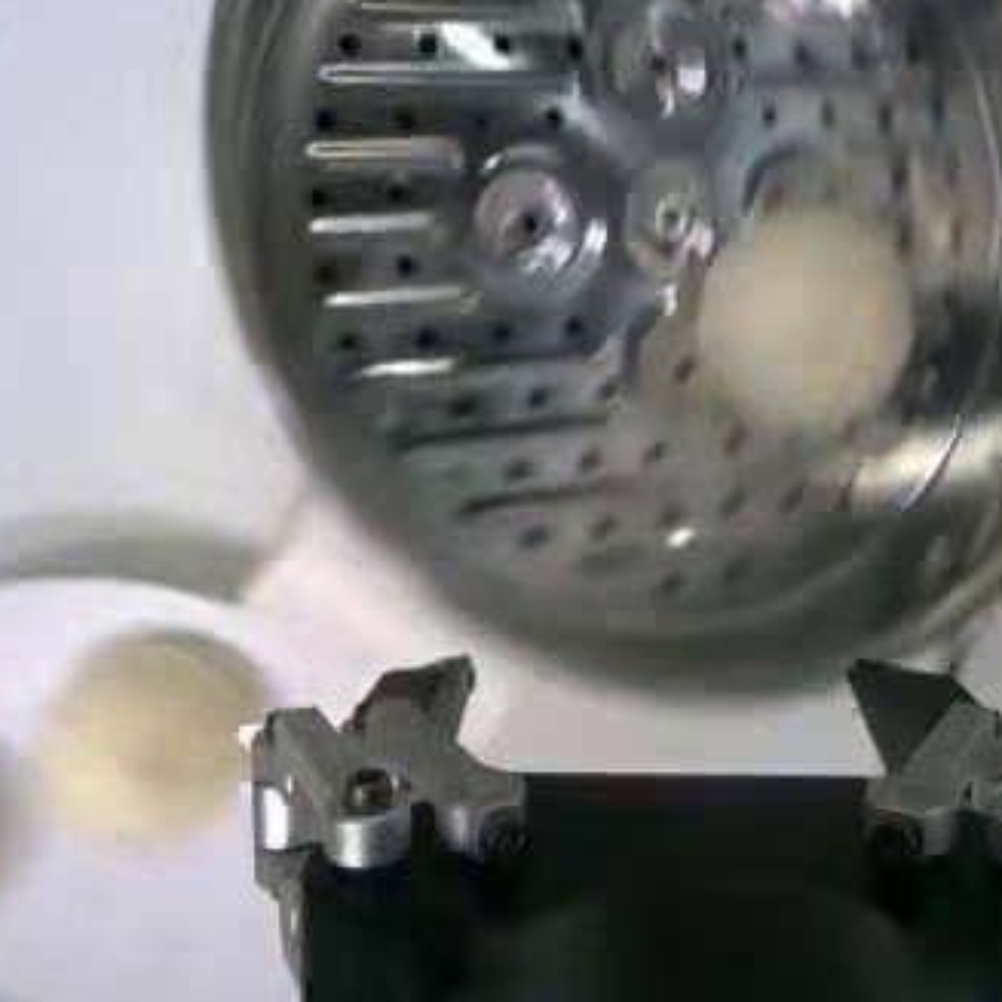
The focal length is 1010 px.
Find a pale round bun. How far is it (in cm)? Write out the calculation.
Location: (139, 752)
Endpoints: (116, 839), (176, 633)
Apparent size = √((176 - 116)² + (839 - 633)²) = 215 px
Actual size ≈ 9.4 cm
Distance from the camera = focal length · actual size / apparent size = 1010 · 9.4 / 215 = 44.2 cm
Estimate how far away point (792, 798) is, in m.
0.158
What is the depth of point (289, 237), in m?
0.311
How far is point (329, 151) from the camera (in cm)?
31.4
